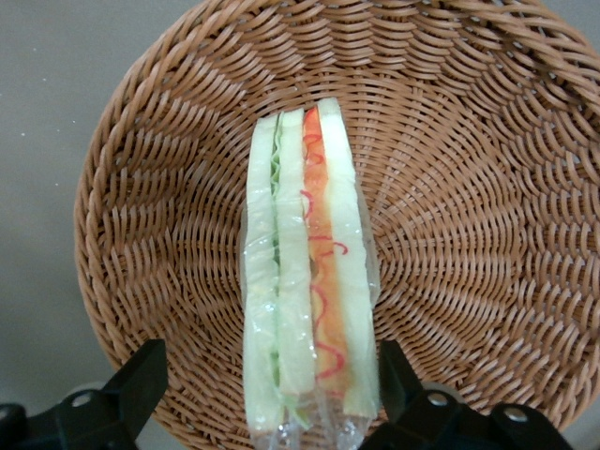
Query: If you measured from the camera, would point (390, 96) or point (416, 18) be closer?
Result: point (416, 18)
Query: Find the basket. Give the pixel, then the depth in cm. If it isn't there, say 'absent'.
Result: (468, 235), 22 cm
